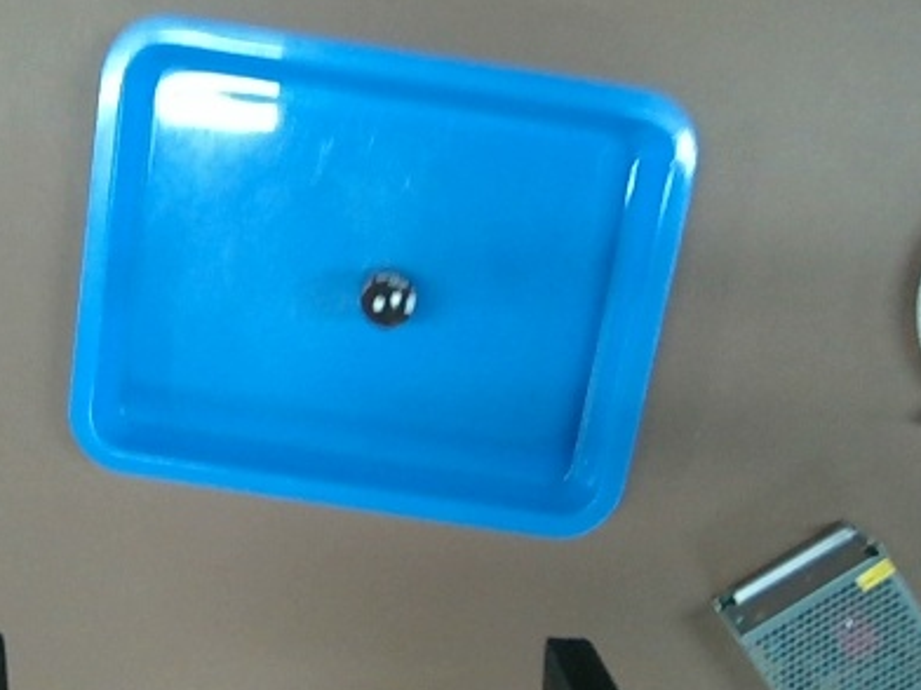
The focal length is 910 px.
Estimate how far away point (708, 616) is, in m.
0.591
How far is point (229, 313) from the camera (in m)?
0.553
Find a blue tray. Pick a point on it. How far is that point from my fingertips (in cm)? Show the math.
Where the fingertips would meet: pixel (274, 687), depth ≈ 16.4 cm
Blue tray: pixel (379, 273), depth ≈ 54.6 cm
Ahead = object depth − fingertip depth = 54.6 − 16.4 = 38.2 cm
Right of the fingertips ≈ 3.9 cm
Down from the fingertips ≈ -10.4 cm
Total distance = √(ahead² + right² + down²) = √(38.2² + 3.9² + (-10.4)²) = 39.8 cm
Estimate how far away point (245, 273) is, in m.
0.548
